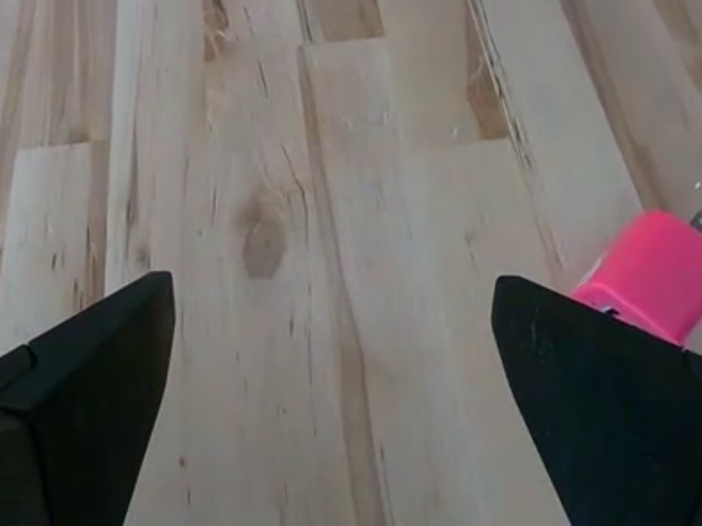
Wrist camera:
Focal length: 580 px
How big is the gap between the gripper tips and the pink plug charger at pixel (658, 277) in centimeters? 13.8 cm.
